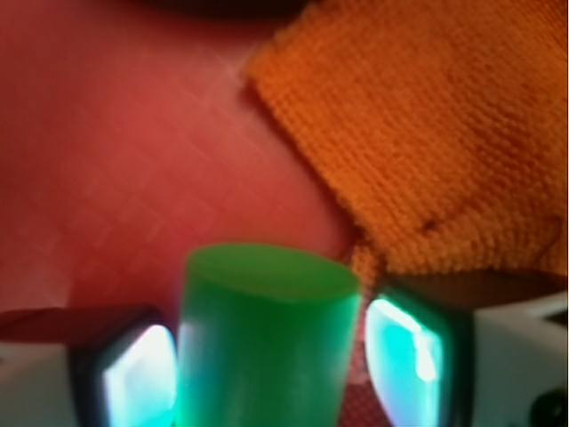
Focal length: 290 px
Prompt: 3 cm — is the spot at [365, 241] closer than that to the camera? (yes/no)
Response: no

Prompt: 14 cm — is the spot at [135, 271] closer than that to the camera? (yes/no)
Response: yes

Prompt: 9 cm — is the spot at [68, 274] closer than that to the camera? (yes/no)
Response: yes

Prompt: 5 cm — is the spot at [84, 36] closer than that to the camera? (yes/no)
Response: no

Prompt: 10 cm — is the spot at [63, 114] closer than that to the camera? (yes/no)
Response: yes

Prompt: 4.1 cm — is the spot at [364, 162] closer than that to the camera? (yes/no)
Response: no

